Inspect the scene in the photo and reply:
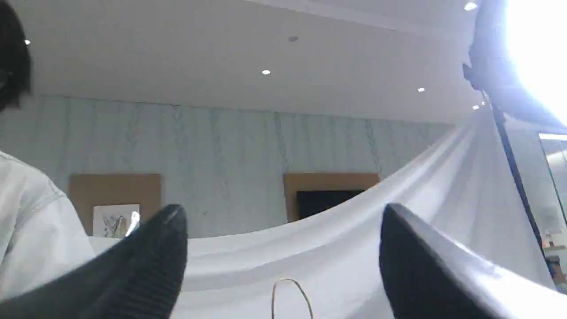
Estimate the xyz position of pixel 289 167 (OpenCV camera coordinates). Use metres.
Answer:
(0.132, 0.393, 4.964)

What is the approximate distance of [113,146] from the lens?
4.432 meters

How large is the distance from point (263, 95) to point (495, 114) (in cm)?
306.4

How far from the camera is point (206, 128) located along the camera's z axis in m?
4.826

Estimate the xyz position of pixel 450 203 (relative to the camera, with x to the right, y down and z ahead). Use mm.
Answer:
(719, 280, 1680)

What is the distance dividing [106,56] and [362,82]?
266.2cm

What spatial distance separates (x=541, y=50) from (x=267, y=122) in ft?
13.119

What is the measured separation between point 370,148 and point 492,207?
11.866 feet

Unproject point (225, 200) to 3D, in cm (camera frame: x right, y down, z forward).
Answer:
(-61.8, 74.7, 460.3)

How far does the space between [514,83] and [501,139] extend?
61.9 cm

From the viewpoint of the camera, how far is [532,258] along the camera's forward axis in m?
1.700

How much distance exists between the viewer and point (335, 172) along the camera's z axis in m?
5.093

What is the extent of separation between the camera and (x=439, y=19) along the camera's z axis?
11.411ft

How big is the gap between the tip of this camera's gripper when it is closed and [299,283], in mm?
1332

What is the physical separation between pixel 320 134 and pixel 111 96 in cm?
256.9

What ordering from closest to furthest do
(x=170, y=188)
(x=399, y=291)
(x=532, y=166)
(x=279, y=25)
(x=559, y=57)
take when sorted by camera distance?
(x=399, y=291)
(x=559, y=57)
(x=279, y=25)
(x=170, y=188)
(x=532, y=166)

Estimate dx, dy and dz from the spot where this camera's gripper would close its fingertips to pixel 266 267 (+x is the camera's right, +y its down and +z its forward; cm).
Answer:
(-4.4, 41.4, 123.0)

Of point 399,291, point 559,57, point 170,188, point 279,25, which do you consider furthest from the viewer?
point 170,188

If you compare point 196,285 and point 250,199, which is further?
point 250,199

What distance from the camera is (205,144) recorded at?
4.762 meters

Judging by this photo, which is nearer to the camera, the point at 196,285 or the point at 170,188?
the point at 196,285

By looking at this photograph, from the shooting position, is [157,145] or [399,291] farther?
[157,145]

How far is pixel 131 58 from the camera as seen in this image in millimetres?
3817

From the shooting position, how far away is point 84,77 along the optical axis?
4084 mm

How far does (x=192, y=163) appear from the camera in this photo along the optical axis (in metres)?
4.639

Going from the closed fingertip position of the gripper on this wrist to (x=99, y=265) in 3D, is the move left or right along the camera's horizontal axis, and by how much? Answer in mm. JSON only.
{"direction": "left", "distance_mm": 39}

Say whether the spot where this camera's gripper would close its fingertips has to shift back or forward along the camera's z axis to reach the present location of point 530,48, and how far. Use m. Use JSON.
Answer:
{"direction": "forward", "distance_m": 1.082}
